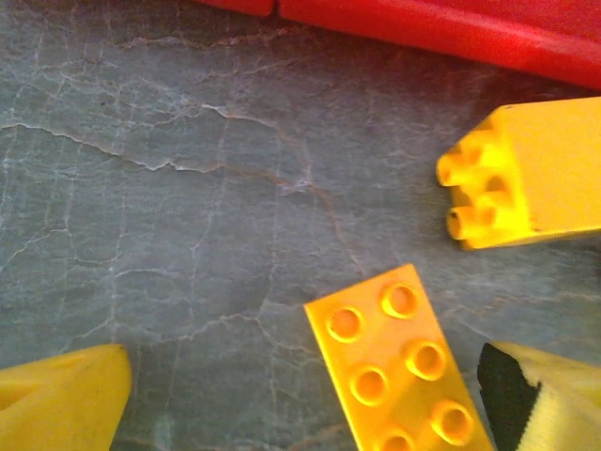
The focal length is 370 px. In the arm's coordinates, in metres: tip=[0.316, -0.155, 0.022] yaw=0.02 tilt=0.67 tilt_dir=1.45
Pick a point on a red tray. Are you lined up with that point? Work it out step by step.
Red tray: at (549, 38)
Spot straight below the gripper: (297, 357)
Gap right in the image ≈ 0.059 m
Gap up in the image ≈ 0.077 m
Image right, in the arm's axes = (cos(yaw), sin(yaw)) = (cos(0.02), sin(0.02)) = (1.000, 0.020)
Image up, in the arm's axes = (-sin(yaw), cos(yaw)) = (-0.020, 1.000)
Move = gap right × image right + gap up × image up = 0.059 × (1.000, 0.020) + 0.077 × (-0.020, 1.000) = (0.057, 0.078) m
Goal = tip + move = (0.316, -0.155) + (0.057, 0.078) = (0.373, -0.077) m
Length of the move = √(0.057² + 0.078²) = 0.097 m
Lined up (within 0.02 m)? 0.097 ≥ 0.02, so no
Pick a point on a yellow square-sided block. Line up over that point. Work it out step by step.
Yellow square-sided block: at (404, 396)
Spot straight below the gripper: (297, 357)
Gap right in the image ≈ 0.025 m
Gap up in the image ≈ -0.008 m
Image right, in the arm's axes = (cos(yaw), sin(yaw)) = (cos(0.02), sin(0.02)) = (1.000, 0.020)
Image up, in the arm's axes = (-sin(yaw), cos(yaw)) = (-0.020, 1.000)
Move = gap right × image right + gap up × image up = 0.025 × (1.000, 0.020) + (-0.008) × (-0.020, 1.000) = (0.025, -0.007) m
Goal = tip + move = (0.316, -0.155) + (0.025, -0.007) = (0.341, -0.162) m
Length of the move = √(0.025² + (-0.007)²) = 0.026 m
Lined up before moving (within 0.02 m)? 0.026 ≥ 0.02, so no
